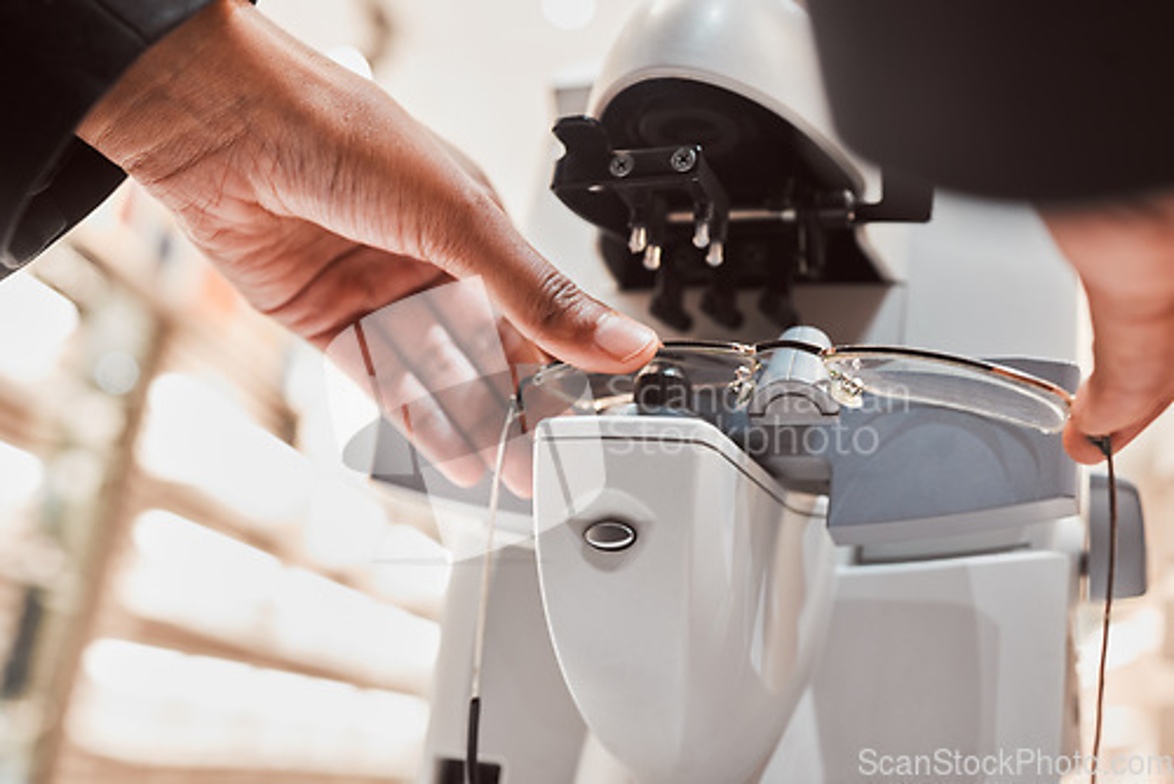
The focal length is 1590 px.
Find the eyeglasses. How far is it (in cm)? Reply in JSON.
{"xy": [832, 379], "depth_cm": 38.4}
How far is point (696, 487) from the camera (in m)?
0.413
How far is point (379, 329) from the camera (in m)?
0.489
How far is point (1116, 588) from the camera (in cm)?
47.0
